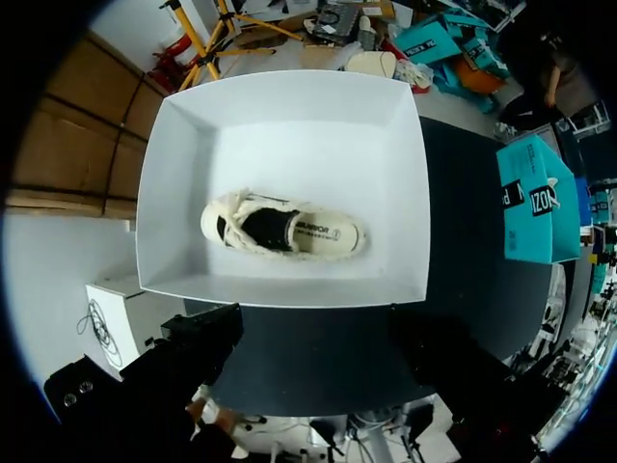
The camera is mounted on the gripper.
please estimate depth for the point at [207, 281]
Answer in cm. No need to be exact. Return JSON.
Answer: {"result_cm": 29}
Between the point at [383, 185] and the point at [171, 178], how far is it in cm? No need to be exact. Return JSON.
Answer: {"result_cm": 37}
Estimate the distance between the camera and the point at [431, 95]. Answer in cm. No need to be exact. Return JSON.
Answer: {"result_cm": 109}
